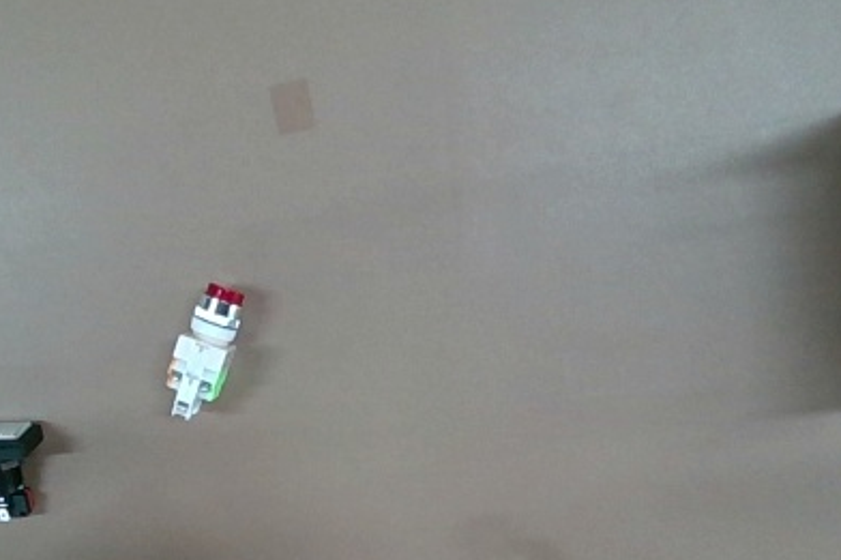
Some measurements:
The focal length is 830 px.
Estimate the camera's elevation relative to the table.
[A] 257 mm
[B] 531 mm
[B]
